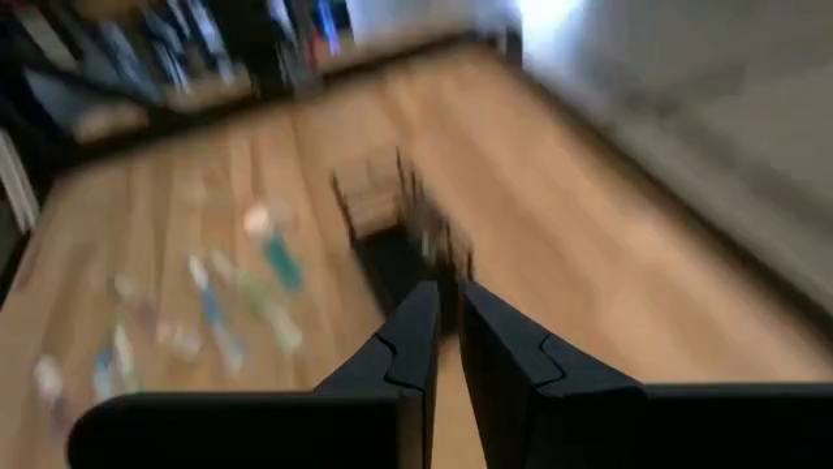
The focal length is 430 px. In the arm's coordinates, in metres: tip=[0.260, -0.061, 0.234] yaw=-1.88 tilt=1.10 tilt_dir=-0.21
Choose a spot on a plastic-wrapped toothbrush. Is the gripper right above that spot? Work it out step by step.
Plastic-wrapped toothbrush: pixel (229, 345)
Where the gripper would land: below the picture
Offset right in the picture ≈ -0.239 m
Offset up in the picture ≈ 0.128 m
Picture right, in the arm's axes = (cos(yaw), sin(yaw)) = (cos(-1.88), sin(-1.88)) = (-0.304, -0.953)
Picture up, in the arm's axes = (-sin(yaw), cos(yaw)) = (0.953, -0.304)
Move = offset right · picture right + offset up · picture up = -0.239 · (-0.304, -0.953) + 0.128 · (0.953, -0.304) = (0.195, 0.189) m
Goal = tip + move = (0.260, -0.061) + (0.195, 0.189) = (0.455, 0.128) m
Length of the move = √(0.195² + 0.189²) = 0.272 m
Lined up (within 0.02 m)? 0.272 ≥ 0.02, so no
